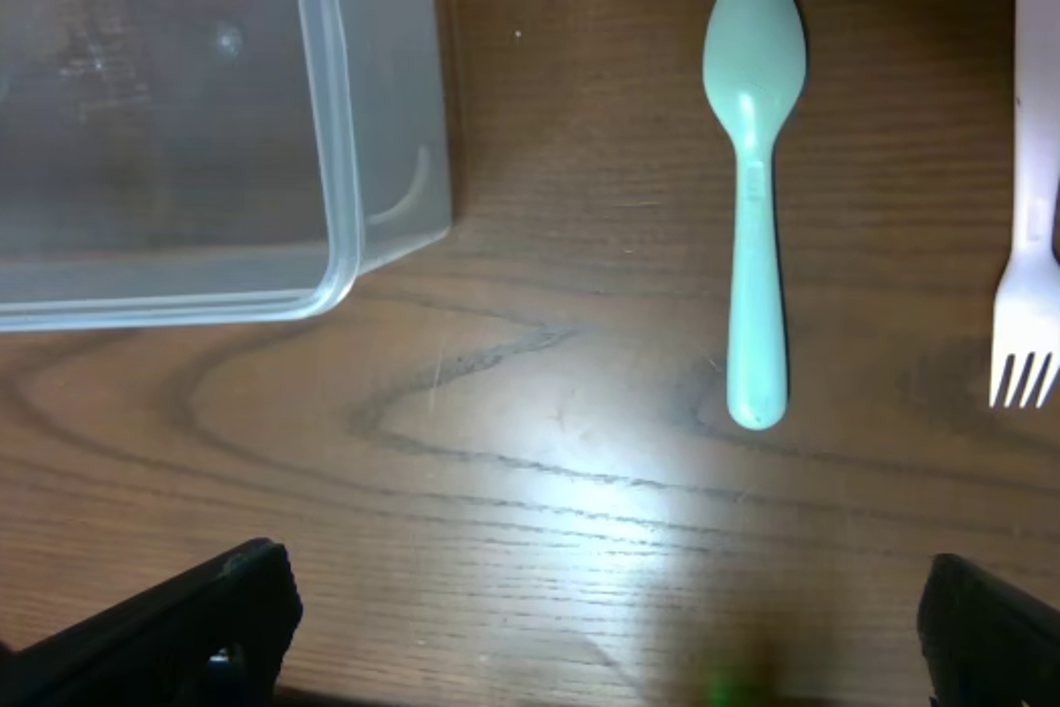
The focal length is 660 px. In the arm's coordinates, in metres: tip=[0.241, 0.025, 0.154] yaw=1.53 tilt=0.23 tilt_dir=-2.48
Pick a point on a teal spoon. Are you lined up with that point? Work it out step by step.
Teal spoon: pixel (754, 223)
Where the gripper would land: (665, 344)
Gap right in the picture ≈ 0.031 m
Gap up in the picture ≈ 0.047 m
Picture right, in the arm's axes = (cos(yaw), sin(yaw)) = (cos(1.53), sin(1.53)) = (0.041, 0.999)
Picture up, in the arm's axes = (-sin(yaw), cos(yaw)) = (-0.999, 0.041)
Move = gap right × picture right + gap up × picture up = 0.031 × (0.041, 0.999) + 0.047 × (-0.999, 0.041) = (-0.046, 0.033) m
Goal = tip + move = (0.241, 0.025) + (-0.046, 0.033) = (0.195, 0.058) m
Length of the move = √((-0.046)² + 0.033²) = 0.057 m
Lined up (within 0.02 m)? 0.057 ≥ 0.02, so no
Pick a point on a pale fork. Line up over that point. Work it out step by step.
Pale fork: pixel (1040, 203)
Where the gripper would land: (665, 344)
Gap right in the picture ≈ 0.124 m
Gap up in the picture ≈ 0.056 m
Picture right, in the arm's axes = (cos(yaw), sin(yaw)) = (cos(1.53), sin(1.53)) = (0.041, 0.999)
Picture up, in the arm's axes = (-sin(yaw), cos(yaw)) = (-0.999, 0.041)
Move = gap right × picture right + gap up × picture up = 0.124 × (0.041, 0.999) + 0.056 × (-0.999, 0.041) = (-0.051, 0.126) m
Goal = tip + move = (0.241, 0.025) + (-0.051, 0.126) = (0.190, 0.151) m
Length of the move = √((-0.051)² + 0.126²) = 0.136 m
Lined up before the move (within 0.02 m)? 0.136 ≥ 0.02, so no
